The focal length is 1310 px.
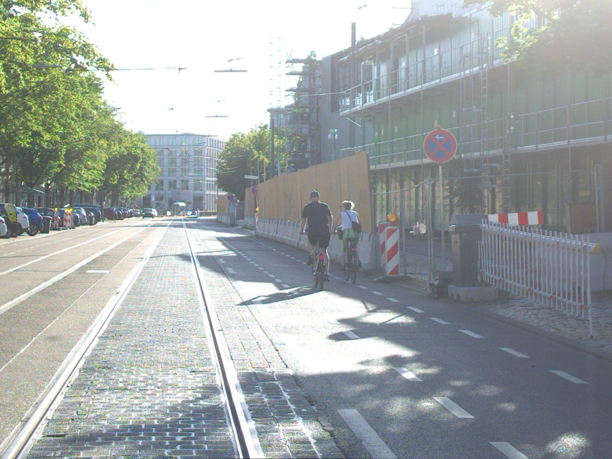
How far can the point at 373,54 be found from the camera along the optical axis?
60.2 meters

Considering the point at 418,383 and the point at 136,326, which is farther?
the point at 136,326

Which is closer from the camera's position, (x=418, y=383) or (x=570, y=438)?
(x=570, y=438)

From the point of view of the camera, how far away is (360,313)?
760 inches

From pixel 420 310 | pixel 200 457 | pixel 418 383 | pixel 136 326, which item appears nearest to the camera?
pixel 200 457

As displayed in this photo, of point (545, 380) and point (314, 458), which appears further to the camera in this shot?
point (545, 380)

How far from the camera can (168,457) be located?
814 cm

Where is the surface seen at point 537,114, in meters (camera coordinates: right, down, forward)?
(7.55, -3.73, 42.79)

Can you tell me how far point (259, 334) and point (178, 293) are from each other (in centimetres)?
721

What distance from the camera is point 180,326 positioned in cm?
1663

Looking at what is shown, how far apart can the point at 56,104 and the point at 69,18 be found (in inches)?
987

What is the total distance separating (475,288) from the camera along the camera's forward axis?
70.6 ft

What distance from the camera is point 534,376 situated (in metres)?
12.4

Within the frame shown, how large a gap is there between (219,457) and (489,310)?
1260 centimetres

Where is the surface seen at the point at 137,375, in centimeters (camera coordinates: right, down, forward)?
(-153, 132, 1187)

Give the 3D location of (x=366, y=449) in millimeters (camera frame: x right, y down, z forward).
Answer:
(388, 1408, 8446)

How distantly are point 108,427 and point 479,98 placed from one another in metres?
40.6

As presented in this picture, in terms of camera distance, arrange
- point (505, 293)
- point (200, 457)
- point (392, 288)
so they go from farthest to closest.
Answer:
point (392, 288), point (505, 293), point (200, 457)

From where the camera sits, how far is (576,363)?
1348 cm

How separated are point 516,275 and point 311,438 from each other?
35.9 feet

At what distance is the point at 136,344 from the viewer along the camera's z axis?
47.7 feet

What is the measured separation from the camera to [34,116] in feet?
209

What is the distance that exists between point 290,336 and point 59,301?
20.4ft
